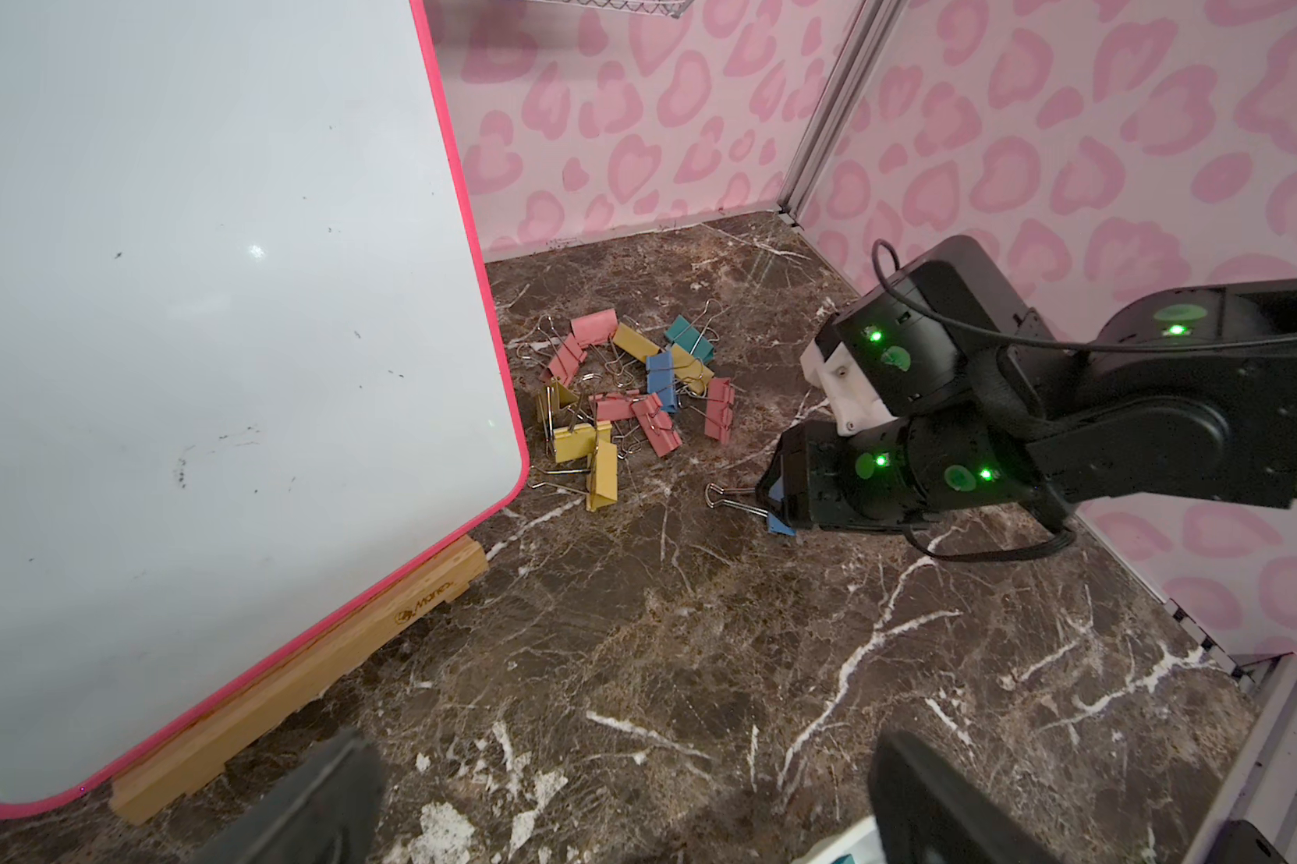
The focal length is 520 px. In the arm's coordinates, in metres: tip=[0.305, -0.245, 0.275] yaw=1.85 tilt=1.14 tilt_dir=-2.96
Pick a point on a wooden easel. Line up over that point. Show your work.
Wooden easel: at (187, 762)
Going straight down, the gripper lands at: (533, 852)
Error right in the image ~ -0.164 m
Error up in the image ~ 0.027 m
Image right, in the arm's axes = (cos(yaw), sin(yaw)) = (cos(1.85), sin(1.85)) = (-0.276, 0.961)
Image up, in the arm's axes = (-sin(yaw), cos(yaw)) = (-0.961, -0.276)
Move = error right * image right + error up * image up = -0.164 * (-0.276, 0.961) + 0.027 * (-0.961, -0.276) = (0.019, -0.165) m
Target = tip + move = (0.305, -0.245) + (0.019, -0.165) = (0.324, -0.410) m
Length of the move = sqrt(0.019**2 + (-0.165)**2) = 0.166 m
Lined up before the move (within 0.02 m)? 0.166 >= 0.02, so no
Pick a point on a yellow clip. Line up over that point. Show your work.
Yellow clip: at (692, 372)
Going straight down, the gripper lands at: (533, 852)
Error right in the image ~ 0.112 m
Error up in the image ~ 0.357 m
Image right, in the arm's axes = (cos(yaw), sin(yaw)) = (cos(1.85), sin(1.85)) = (-0.276, 0.961)
Image up, in the arm's axes = (-sin(yaw), cos(yaw)) = (-0.961, -0.276)
Move = error right * image right + error up * image up = 0.112 * (-0.276, 0.961) + 0.357 * (-0.961, -0.276) = (-0.374, 0.009) m
Target = tip + move = (0.305, -0.245) + (-0.374, 0.009) = (-0.069, -0.236) m
Length of the move = sqrt((-0.374)**2 + 0.009**2) = 0.374 m
Lined up before the move (within 0.02 m)? 0.374 >= 0.02, so no
